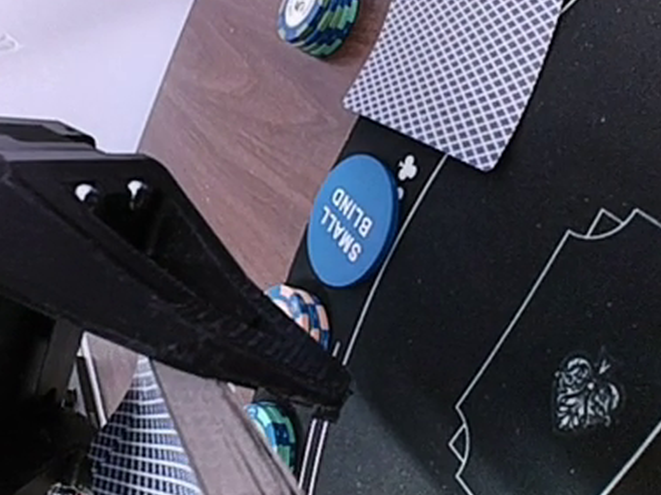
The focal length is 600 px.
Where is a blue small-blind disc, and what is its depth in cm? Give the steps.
Pixel: (355, 222)
Endpoints: (337, 289), (370, 154)
Size in pixels = √((370 − 337)² + (289 − 154)²) = 139 px
True size ≈ 5.0 cm
Depth = focal length × true size ÷ size in pixels = 600 × 5.0 ÷ 139 = 21.6 cm
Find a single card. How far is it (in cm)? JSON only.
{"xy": [456, 67], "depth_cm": 18.6}
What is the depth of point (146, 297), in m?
0.100
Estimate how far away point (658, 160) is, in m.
0.121
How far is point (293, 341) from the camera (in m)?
0.119
